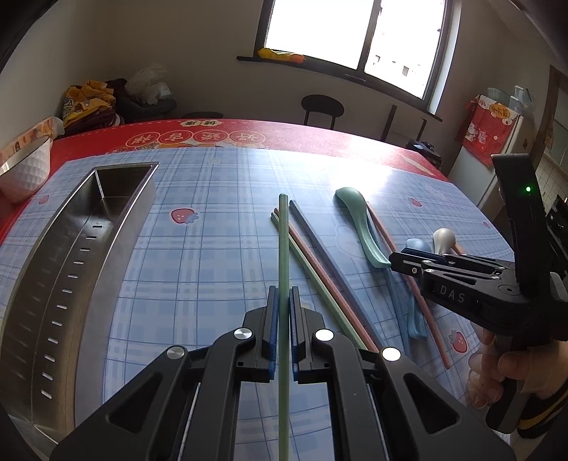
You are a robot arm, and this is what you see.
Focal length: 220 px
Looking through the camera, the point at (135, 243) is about 16.4 cm away.
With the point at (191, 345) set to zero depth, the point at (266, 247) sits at 7.4 cm.
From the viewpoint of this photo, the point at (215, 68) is 85.2 cm away.
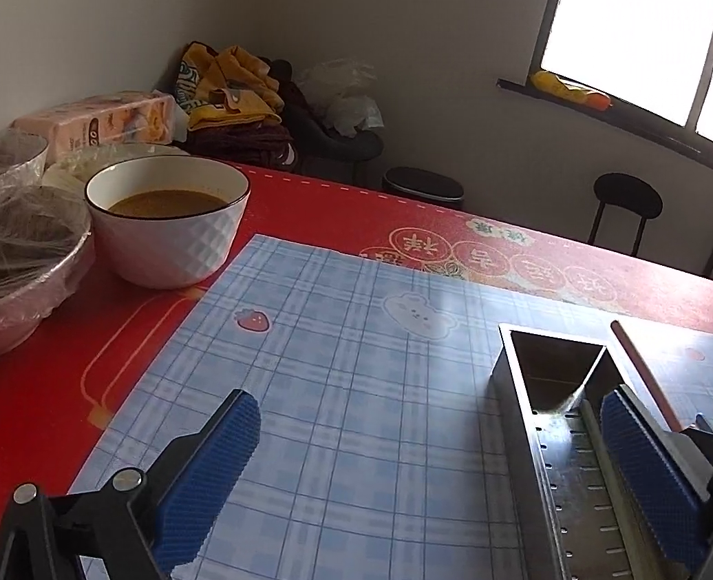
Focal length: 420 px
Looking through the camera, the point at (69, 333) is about 25.7 cm away.
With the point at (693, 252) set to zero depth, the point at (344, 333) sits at -89.2 cm.
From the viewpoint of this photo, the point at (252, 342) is 29.3 cm away.
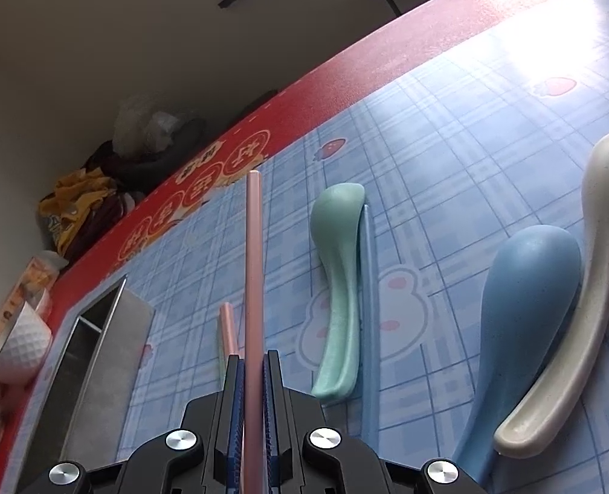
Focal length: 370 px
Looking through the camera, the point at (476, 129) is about 19.6 cm away.
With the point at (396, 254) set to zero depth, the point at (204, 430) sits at -9.8 cm.
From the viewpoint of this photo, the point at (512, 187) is 15.6 cm away.
